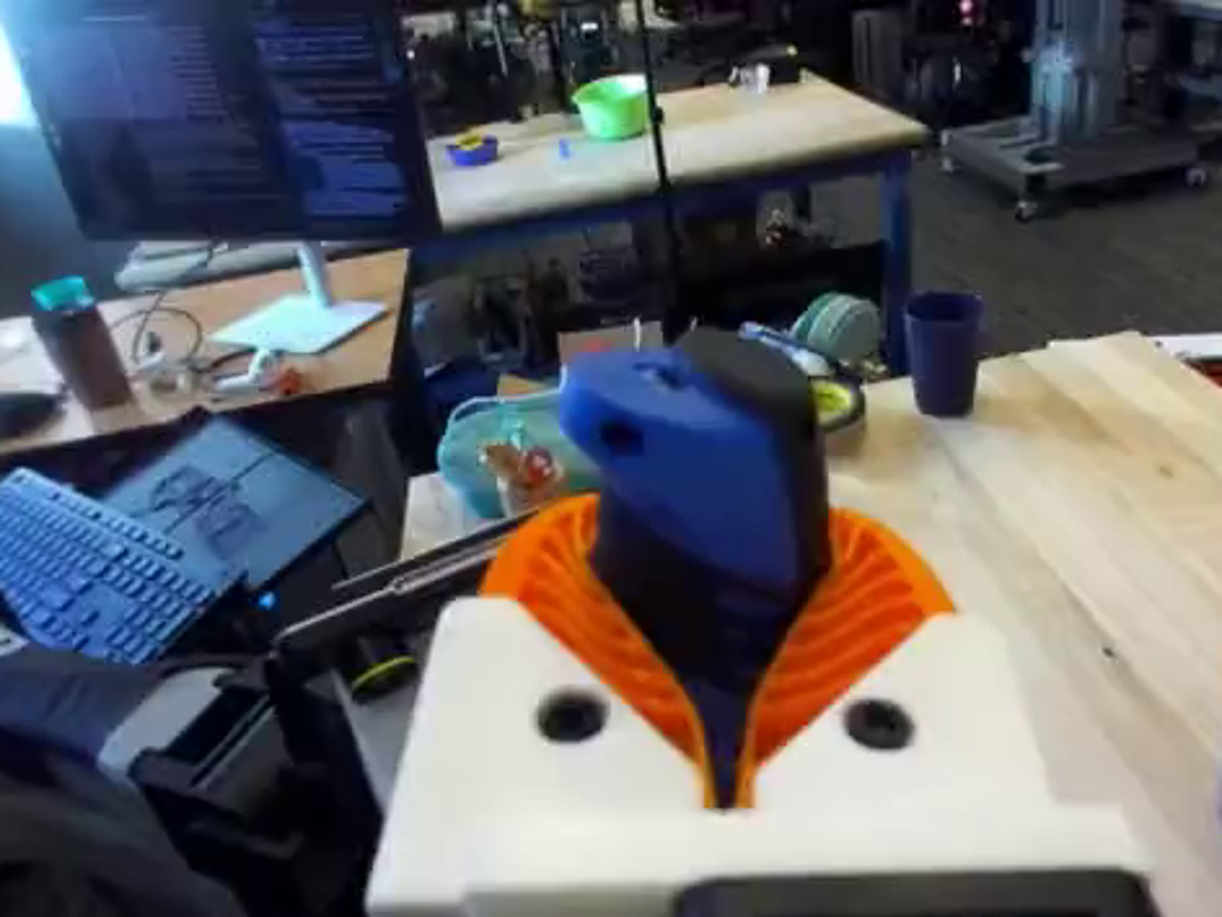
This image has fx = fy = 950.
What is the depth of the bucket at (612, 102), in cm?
243.1
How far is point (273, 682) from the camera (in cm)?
32.6
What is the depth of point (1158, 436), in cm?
85.8
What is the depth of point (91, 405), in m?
1.452
